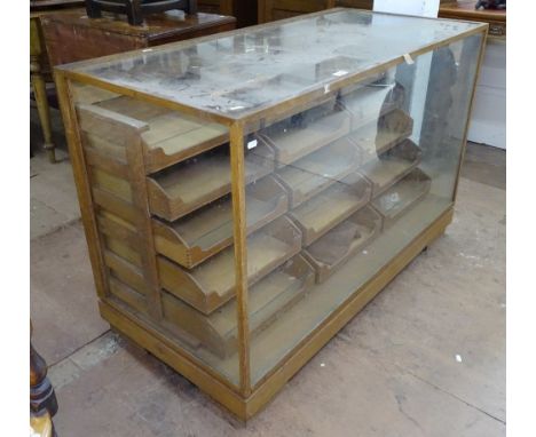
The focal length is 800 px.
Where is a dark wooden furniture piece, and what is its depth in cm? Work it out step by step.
Position in the image: (119, 33)
Opposite edges: (46, 45), (234, 20)
Apparent span = √((234 - 46)² + (45 - 20)²) = 190 px
Physical span ≈ 76.1 cm
Depth = focal length · physical span / apparent span = 800 · 76.1 / 190 = 320.4 cm
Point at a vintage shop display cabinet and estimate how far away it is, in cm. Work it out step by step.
Position in the image: (266, 183)
Opposite edges: (101, 300), (486, 25)
Apparent span = √((486 - 101)² + (300 - 25)²) = 473 px
Physical span ≈ 147.9 cm
Depth = focal length · physical span / apparent span = 800 · 147.9 / 473 = 250.1 cm
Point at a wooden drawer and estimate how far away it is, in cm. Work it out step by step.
Position in the image: (152, 127)
Opposite edges: (78, 106), (223, 143)
Apparent span = √((223 - 78)² + (143 - 106)²) = 150 px
Physical span ≈ 42.4 cm
Depth = focal length · physical span / apparent span = 800 · 42.4 / 150 = 226.1 cm
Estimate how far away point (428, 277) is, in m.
3.175
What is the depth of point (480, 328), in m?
2.884
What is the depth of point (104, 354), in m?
2.747
